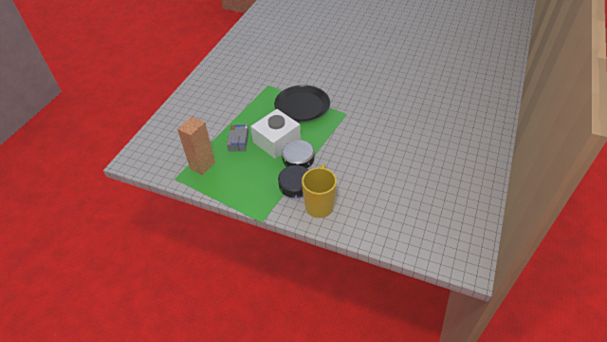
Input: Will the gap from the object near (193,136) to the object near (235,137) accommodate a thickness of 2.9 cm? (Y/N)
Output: Y
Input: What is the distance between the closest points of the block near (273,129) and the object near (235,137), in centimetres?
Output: 1.6
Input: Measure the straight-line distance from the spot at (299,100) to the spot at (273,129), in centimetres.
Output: 20.3
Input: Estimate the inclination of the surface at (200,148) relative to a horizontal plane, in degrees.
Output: 90
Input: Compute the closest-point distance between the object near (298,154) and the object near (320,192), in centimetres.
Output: 5.9
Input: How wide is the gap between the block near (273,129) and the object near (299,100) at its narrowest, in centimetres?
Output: 2.0
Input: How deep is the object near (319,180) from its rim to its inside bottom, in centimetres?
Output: 9.5
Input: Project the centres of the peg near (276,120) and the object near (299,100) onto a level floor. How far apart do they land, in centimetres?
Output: 15.2
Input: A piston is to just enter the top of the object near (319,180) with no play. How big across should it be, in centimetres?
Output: 7.1
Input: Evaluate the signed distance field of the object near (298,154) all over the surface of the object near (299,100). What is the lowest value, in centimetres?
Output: 8.8
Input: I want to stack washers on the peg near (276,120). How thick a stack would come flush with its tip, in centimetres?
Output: 1.1
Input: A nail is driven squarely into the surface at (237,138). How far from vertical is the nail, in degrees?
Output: 0
